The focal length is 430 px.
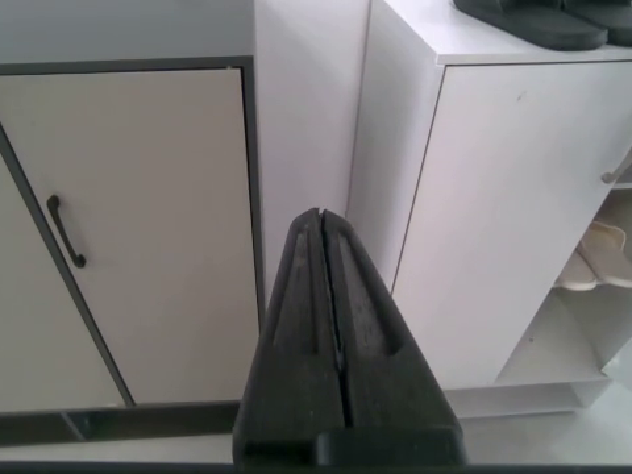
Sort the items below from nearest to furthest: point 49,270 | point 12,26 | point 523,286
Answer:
point 12,26 < point 49,270 < point 523,286

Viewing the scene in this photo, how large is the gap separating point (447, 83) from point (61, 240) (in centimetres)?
48.4

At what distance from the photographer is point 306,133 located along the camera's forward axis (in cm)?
80.4

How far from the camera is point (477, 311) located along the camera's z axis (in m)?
0.725

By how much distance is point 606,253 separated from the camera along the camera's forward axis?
877 millimetres

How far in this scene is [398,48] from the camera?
0.548 metres

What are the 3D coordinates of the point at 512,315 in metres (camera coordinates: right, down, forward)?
(0.326, 0.132, 0.751)

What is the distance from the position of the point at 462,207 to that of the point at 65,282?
0.537 meters

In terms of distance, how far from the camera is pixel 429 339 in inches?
30.00

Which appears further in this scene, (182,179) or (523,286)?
(523,286)

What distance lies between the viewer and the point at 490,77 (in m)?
0.444

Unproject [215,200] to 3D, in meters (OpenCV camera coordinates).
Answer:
(-0.119, -0.041, 0.502)

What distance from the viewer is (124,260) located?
556 mm

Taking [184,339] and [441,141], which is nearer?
[441,141]

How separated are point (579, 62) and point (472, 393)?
0.798 m

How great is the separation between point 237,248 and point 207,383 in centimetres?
35.6

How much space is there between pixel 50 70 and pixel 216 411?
77.0cm

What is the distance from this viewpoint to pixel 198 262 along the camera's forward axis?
0.568 metres

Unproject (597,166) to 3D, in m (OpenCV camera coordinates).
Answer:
(0.335, -0.084, 0.547)

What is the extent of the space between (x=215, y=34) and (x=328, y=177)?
46.6 centimetres

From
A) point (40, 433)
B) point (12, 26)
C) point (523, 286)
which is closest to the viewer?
point (12, 26)

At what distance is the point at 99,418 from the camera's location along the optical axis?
0.915m
